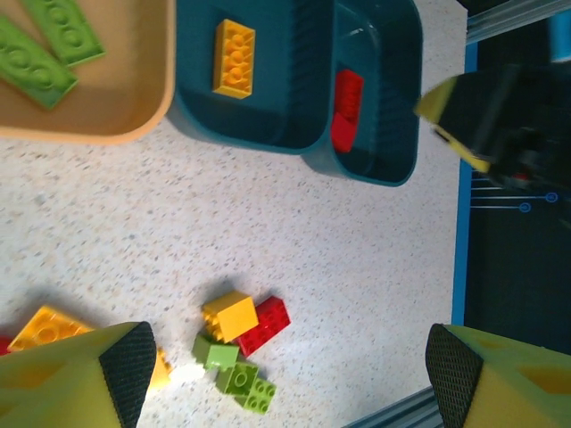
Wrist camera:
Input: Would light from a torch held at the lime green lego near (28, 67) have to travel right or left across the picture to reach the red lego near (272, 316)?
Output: right
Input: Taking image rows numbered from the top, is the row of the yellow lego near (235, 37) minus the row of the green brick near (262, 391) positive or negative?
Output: negative
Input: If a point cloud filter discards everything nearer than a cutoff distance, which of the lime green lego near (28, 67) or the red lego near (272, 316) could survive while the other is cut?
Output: the red lego
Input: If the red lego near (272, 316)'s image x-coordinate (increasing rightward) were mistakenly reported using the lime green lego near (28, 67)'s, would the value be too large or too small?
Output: too small
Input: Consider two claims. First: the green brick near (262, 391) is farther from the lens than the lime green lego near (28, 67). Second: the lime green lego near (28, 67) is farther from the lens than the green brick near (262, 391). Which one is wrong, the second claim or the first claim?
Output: the second claim
